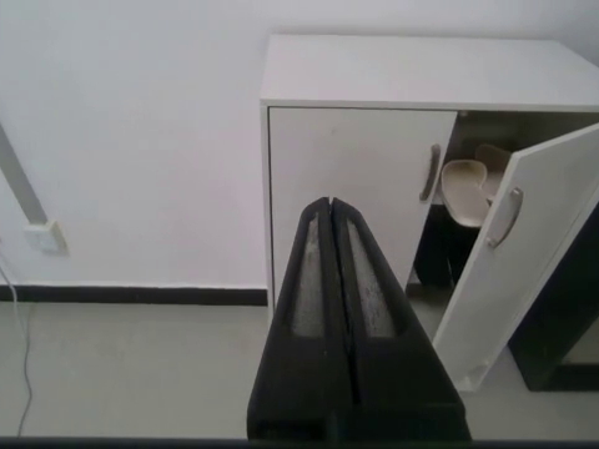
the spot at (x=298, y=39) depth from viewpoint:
68.9 cm
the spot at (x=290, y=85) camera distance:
52.9 cm
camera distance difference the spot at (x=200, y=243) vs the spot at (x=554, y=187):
50.0 cm
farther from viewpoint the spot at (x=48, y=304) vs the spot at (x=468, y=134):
The spot at (x=48, y=304)
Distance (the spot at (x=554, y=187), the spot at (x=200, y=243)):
78.5 cm
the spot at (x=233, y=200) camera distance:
96.0 cm
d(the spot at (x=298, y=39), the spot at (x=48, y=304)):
103.9 cm
